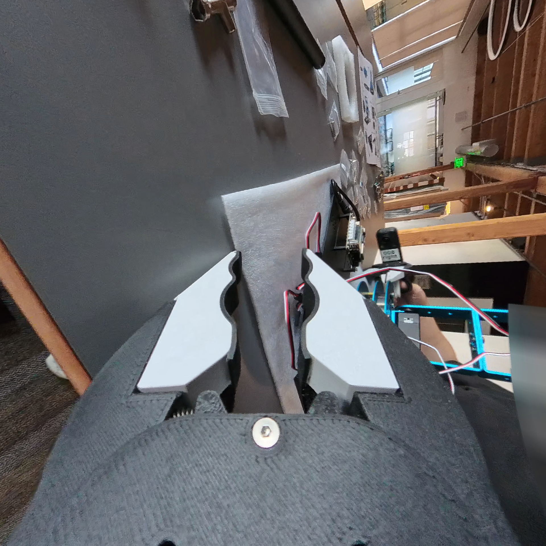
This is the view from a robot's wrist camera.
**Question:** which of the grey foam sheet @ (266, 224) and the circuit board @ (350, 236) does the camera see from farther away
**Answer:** the circuit board

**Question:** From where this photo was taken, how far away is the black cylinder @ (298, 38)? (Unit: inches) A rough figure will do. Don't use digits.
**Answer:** ten inches

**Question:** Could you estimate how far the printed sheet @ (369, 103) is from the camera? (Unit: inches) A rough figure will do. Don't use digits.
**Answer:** twenty-eight inches

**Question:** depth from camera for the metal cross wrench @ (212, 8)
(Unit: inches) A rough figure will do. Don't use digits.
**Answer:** five inches

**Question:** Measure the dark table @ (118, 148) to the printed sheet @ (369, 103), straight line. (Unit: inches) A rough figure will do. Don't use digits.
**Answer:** thirty-four inches

